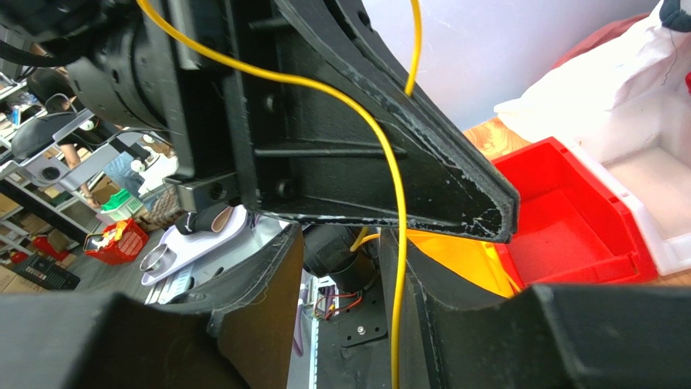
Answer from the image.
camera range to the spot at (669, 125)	15.6 inches
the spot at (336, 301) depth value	20.0 inches
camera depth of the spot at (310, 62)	4.3 inches
